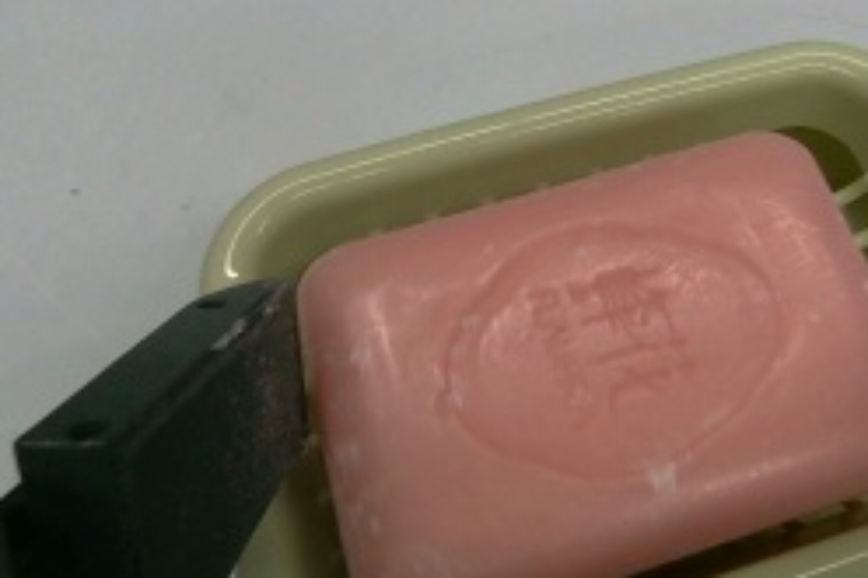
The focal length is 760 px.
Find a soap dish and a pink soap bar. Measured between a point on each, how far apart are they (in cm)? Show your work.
Soap dish: pixel (810, 89), depth: about 13.1 cm
Pink soap bar: pixel (614, 383), depth: about 9.5 cm
Difference across the image: about 5.9 cm
Depth difference = 13.1 - 9.5 = 3.6 cm
Total distance = sqrt(difference across the image^2 + depth difference^2) = sqrt(5.9^2 + 3.6^2) = 6.9 cm
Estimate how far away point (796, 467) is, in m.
0.094
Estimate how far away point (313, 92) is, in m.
0.166
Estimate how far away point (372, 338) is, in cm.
9.7
